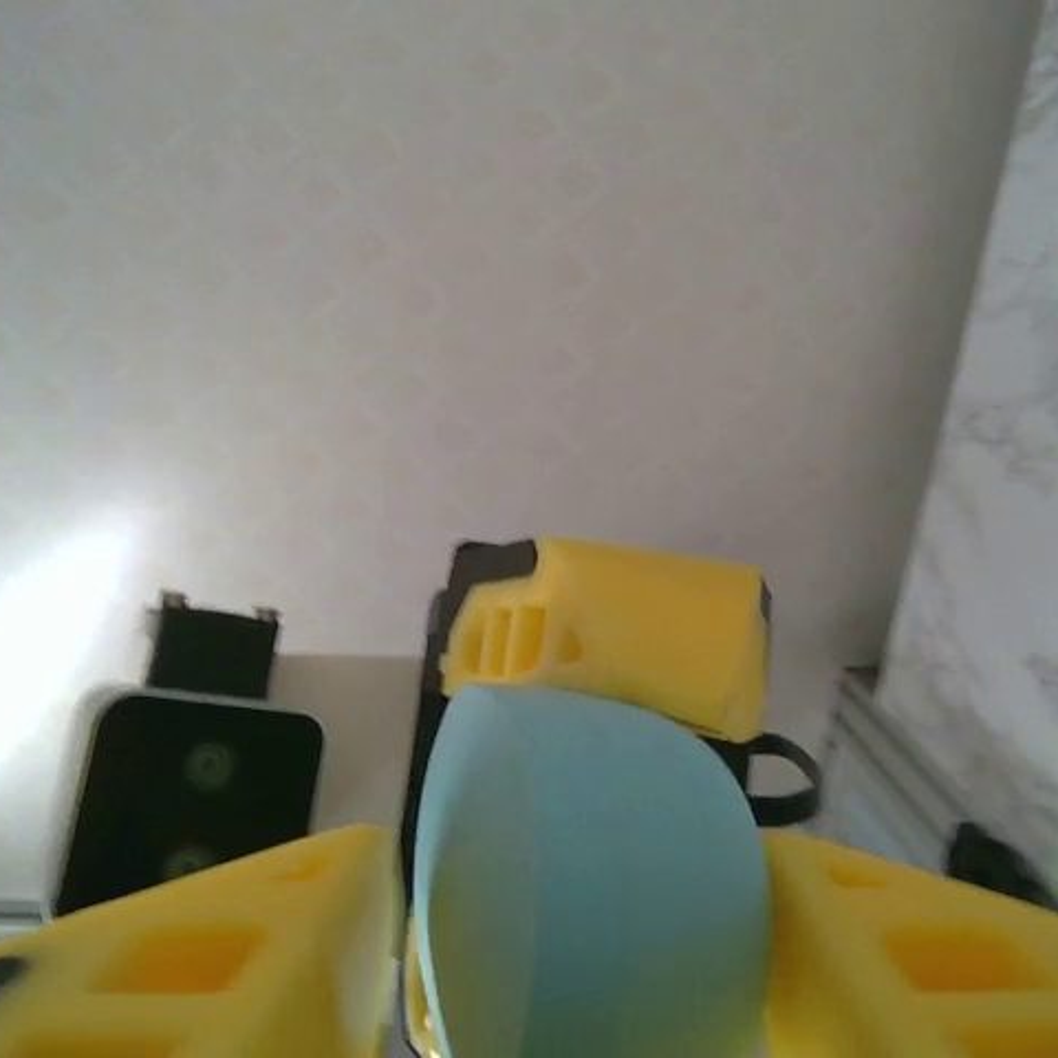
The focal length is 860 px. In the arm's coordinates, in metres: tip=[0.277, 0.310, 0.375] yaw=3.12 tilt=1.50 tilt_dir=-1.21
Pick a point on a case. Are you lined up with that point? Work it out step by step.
Case: at (591, 858)
Going straight down, the gripper lands at: (581, 856)
Offset right in the image: about 0.018 m
Offset up in the image: about -0.008 m
Image right, in the arm's axes = (cos(yaw), sin(yaw)) = (cos(3.12), sin(3.12)) = (-1.000, 0.022)
Image up, in the arm's axes = (-sin(yaw), cos(yaw)) = (-0.022, -1.000)
Move = offset right * image right + offset up * image up = 0.018 * (-1.000, 0.022) + (-0.008) * (-0.022, -1.000) = (-0.018, 0.008) m
New position = tip + move = (0.277, 0.310) + (-0.018, 0.008) = (0.259, 0.318) m
Distance to move = sqrt((-0.018)^2 + 0.008^2) = 0.01970 m
Lined up (within 0.02 m)? 0.01970 < 0.02, so yes
